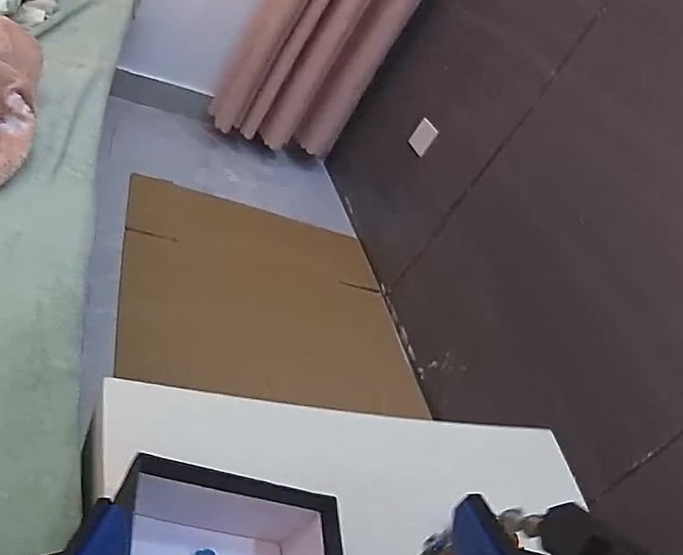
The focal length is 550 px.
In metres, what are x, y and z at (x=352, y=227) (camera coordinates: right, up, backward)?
(0.036, 0.158, -1.718)

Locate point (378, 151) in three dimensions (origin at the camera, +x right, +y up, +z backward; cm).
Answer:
(11.9, 40.0, -169.5)

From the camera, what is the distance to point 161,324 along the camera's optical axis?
1009 millimetres

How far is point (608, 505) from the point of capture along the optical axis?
79.0 centimetres

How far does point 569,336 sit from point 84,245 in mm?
856

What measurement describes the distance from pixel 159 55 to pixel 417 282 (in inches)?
42.40

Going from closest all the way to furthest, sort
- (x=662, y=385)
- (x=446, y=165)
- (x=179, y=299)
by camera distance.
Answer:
1. (x=662, y=385)
2. (x=179, y=299)
3. (x=446, y=165)

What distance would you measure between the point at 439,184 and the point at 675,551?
102.2 cm

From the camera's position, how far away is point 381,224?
1580 millimetres

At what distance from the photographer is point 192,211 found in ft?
4.41

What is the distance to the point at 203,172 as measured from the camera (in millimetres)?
1519

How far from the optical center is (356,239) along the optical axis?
5.475 feet

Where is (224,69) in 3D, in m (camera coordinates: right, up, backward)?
(-0.359, 0.685, -1.659)

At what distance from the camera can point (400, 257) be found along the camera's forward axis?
1.47 meters

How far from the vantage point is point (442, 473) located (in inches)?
16.18

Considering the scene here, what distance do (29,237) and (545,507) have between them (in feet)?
1.64

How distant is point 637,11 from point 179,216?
1.18m

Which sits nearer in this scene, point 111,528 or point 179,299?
point 111,528

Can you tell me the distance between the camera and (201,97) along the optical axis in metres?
1.71

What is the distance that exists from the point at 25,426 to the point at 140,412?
73 millimetres

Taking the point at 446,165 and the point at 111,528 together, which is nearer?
the point at 111,528

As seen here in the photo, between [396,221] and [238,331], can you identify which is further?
[396,221]

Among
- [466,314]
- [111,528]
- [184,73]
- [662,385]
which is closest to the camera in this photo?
[111,528]
